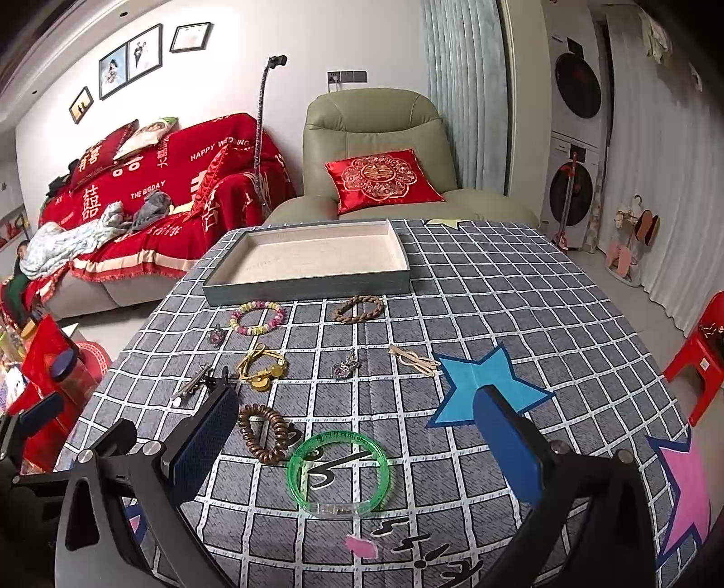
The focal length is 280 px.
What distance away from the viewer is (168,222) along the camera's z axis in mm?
1136

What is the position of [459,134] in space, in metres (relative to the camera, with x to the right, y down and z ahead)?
(0.567, -0.948, 1.216)

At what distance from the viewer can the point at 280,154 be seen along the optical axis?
151.1 cm

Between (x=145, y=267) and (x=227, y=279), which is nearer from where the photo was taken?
(x=227, y=279)

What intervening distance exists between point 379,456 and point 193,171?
5.905 ft

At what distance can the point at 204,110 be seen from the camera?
4.445 feet

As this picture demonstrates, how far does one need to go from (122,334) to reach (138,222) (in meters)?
0.646

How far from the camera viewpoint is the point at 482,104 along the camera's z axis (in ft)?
3.056

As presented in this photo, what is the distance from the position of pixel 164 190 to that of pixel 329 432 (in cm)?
184.6

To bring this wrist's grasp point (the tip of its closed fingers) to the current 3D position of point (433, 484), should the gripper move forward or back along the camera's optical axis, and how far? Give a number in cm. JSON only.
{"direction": "forward", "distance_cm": 4.3}

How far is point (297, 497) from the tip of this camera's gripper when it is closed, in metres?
0.113

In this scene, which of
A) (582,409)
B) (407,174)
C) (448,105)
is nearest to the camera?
(582,409)

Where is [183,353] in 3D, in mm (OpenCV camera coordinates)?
(-213, 56, 298)

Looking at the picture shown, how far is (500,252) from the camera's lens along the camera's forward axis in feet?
1.524

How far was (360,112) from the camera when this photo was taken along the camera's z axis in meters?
1.166

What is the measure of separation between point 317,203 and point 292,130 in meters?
0.983

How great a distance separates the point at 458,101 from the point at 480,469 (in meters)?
1.613

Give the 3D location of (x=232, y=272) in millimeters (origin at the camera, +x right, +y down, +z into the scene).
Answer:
(-210, -64, 448)

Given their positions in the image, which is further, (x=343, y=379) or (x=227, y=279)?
(x=227, y=279)

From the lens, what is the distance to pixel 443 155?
1.250 meters

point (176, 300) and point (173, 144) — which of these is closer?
point (176, 300)

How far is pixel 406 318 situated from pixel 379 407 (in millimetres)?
127

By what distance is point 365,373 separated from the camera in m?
0.267

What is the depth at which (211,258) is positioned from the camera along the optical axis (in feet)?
1.650

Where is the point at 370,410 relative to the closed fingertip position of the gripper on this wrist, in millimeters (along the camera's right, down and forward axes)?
(13, 52, 104)

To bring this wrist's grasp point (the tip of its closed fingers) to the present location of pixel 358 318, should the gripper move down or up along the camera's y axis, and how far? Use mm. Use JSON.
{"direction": "up", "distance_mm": 25}

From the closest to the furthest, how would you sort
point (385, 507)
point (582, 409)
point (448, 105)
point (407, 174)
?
1. point (385, 507)
2. point (582, 409)
3. point (407, 174)
4. point (448, 105)
